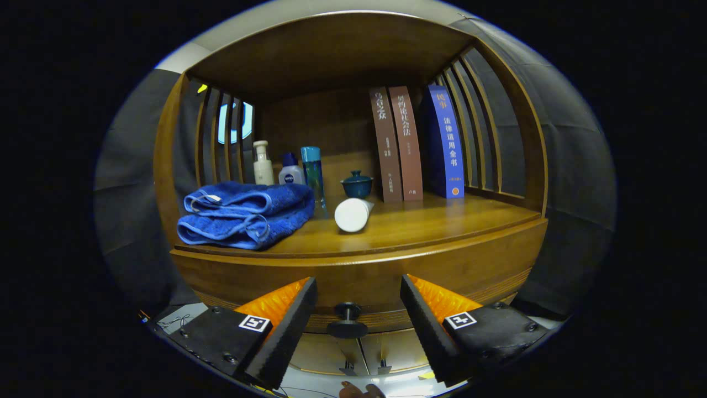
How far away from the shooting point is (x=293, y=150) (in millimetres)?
477

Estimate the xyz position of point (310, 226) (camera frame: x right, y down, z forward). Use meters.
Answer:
(-0.064, 0.032, 0.240)

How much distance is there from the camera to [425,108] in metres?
0.319

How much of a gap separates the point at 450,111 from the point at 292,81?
0.386 meters

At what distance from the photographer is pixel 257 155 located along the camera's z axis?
355mm

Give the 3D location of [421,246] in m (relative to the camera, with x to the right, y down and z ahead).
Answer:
(0.057, 0.040, 0.150)

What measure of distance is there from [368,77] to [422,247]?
0.490 meters

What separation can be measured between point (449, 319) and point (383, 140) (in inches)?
12.33

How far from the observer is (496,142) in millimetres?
213

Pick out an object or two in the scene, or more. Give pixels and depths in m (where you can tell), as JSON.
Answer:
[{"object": "dark round knob", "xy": [347, 321]}, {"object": "white bottle", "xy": [263, 162], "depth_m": 0.359}, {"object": "folded blue towel", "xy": [245, 213], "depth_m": 0.182}, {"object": "small blue-capped bottle", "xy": [291, 172], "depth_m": 0.382}, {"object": "tall teal bottle", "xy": [314, 171], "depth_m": 0.358}, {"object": "white tube", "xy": [353, 215], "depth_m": 0.200}]

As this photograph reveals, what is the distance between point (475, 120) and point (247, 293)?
0.462 metres

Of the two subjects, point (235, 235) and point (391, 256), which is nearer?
point (391, 256)

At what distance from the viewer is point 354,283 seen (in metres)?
0.139

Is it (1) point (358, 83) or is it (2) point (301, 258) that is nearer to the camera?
(2) point (301, 258)

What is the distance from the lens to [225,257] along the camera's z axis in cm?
15.0

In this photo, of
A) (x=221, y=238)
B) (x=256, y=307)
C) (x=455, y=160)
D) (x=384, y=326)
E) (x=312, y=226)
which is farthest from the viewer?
(x=455, y=160)

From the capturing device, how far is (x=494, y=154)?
0.225m

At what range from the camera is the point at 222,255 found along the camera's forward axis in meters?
0.156
